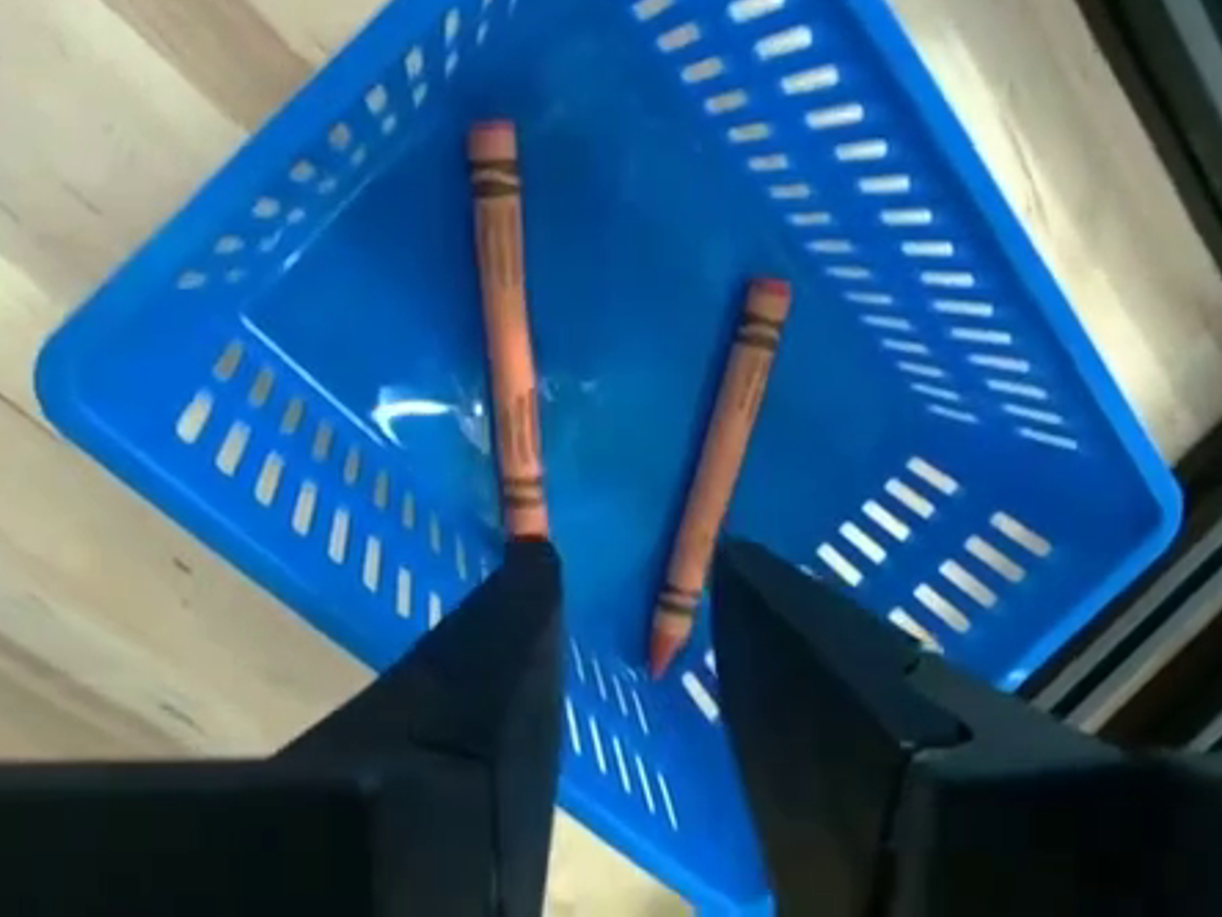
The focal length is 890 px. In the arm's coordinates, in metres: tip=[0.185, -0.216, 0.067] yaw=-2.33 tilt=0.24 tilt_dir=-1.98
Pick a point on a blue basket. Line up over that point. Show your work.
Blue basket: at (604, 340)
Where the gripper would land: (541, 421)
Error right in the image ~ 0.016 m
Error up in the image ~ 0.014 m
Image right, in the arm's axes = (cos(yaw), sin(yaw)) = (cos(-2.33), sin(-2.33)) = (-0.688, -0.725)
Image up, in the arm's axes = (-sin(yaw), cos(yaw)) = (0.725, -0.688)
Move = error right * image right + error up * image up = 0.016 * (-0.688, -0.725) + 0.014 * (0.725, -0.688) = (-0.001, -0.021) m
Target = tip + move = (0.185, -0.216) + (-0.001, -0.021) = (0.184, -0.237) m
Distance to move = sqrt((-0.001)**2 + (-0.021)**2) = 0.021 m
Lined up to begin with (within 0.02 m)? 0.021 >= 0.02, so no
